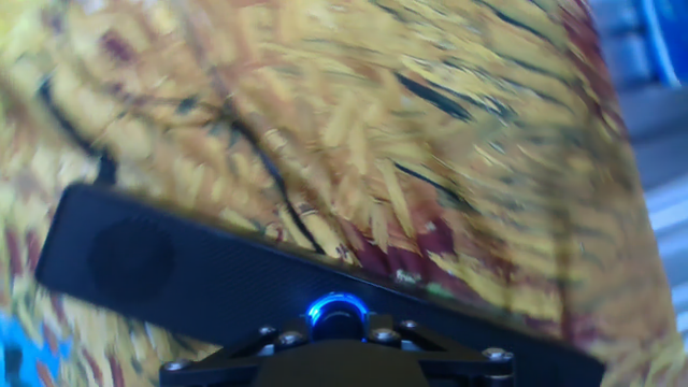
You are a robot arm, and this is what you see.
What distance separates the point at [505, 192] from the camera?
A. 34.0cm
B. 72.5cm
A.
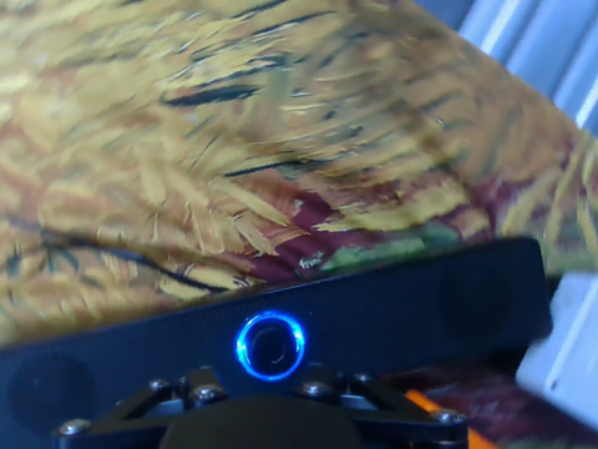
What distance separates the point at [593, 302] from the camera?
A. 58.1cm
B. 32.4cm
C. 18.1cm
B.
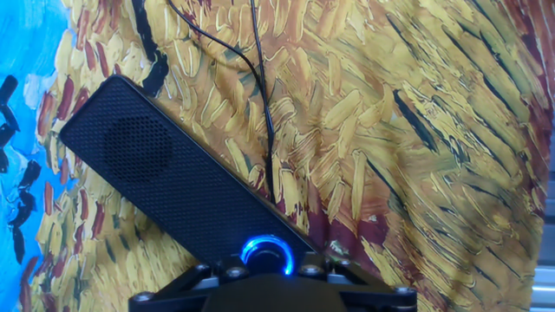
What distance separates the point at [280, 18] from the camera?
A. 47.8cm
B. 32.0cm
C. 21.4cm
B.
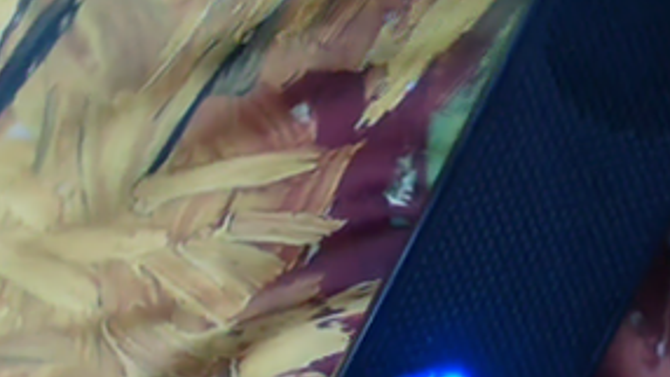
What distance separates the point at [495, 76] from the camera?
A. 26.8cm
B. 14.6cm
A.
